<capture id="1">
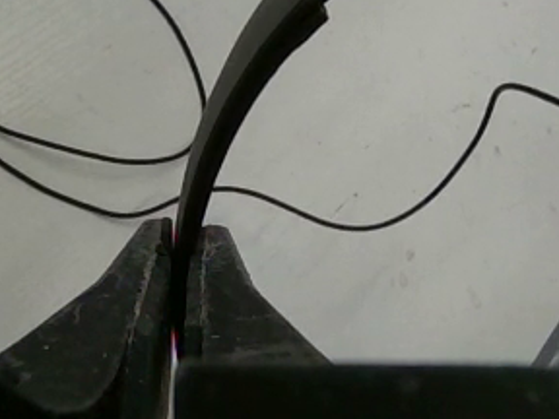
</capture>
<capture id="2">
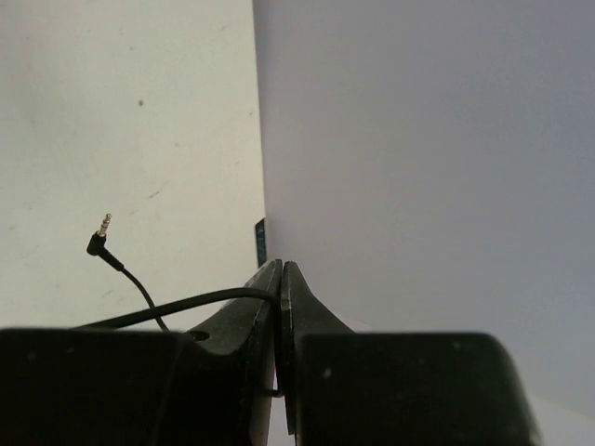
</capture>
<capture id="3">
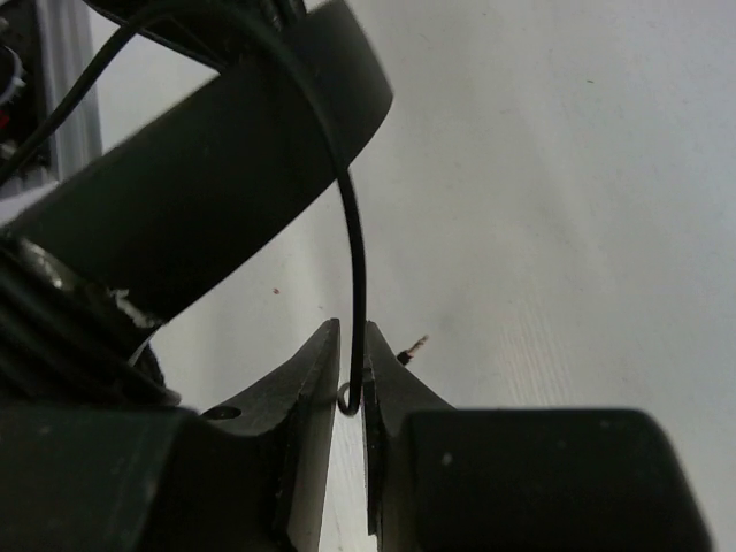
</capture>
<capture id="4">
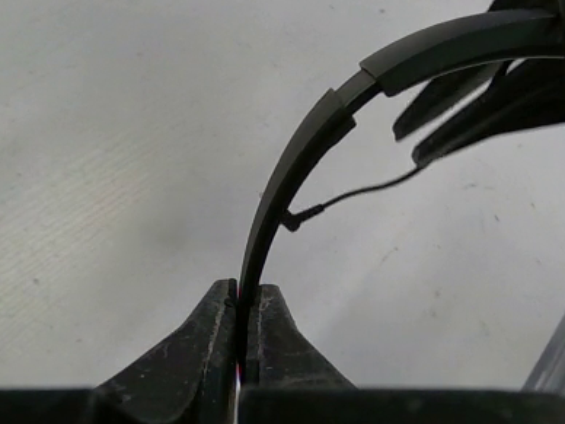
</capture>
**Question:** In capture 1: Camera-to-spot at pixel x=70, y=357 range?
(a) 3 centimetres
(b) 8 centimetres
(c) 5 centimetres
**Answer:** b

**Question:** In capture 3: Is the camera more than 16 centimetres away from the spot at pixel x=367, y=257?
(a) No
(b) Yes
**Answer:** b

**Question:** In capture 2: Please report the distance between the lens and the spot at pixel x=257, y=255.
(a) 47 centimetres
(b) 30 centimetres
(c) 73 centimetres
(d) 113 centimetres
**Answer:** c

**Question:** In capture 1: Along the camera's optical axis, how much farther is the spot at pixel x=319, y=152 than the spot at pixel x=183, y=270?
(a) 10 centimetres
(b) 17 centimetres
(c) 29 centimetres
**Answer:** c

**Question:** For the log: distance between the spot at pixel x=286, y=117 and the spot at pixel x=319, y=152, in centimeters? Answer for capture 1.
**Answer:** 3 centimetres

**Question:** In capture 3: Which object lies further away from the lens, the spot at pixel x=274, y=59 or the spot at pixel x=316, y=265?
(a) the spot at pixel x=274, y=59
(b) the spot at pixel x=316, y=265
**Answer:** b

